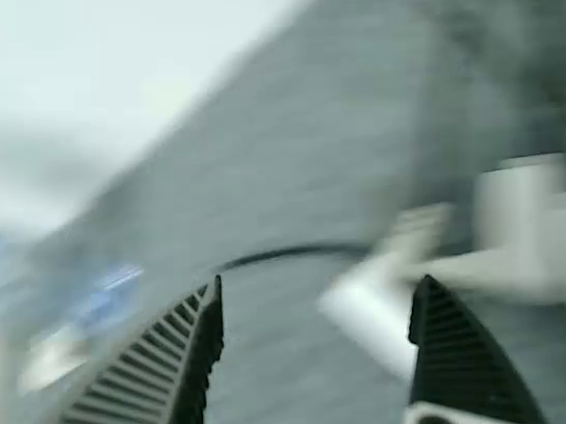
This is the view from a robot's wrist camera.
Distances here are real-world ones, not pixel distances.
The segment joining point (93, 25) and point (226, 0) has a length of 11.9 cm.
The segment joining point (92, 76) and point (538, 345) has a length of 42.2 cm.
The segment joining point (112, 141) and point (11, 104) has a length of 10.3 cm.
Relative to point (517, 413), point (93, 25) is further back by 32.9 cm.
As far as I can tell, point (226, 0) is 41.3 cm from the camera.
Along the camera's viewing axis, point (538, 345) is 18.9 cm out.
Point (112, 141) lies at roughly 51.4 cm from the camera.
In camera coordinates, point (11, 104) has a depth of 45.2 cm.
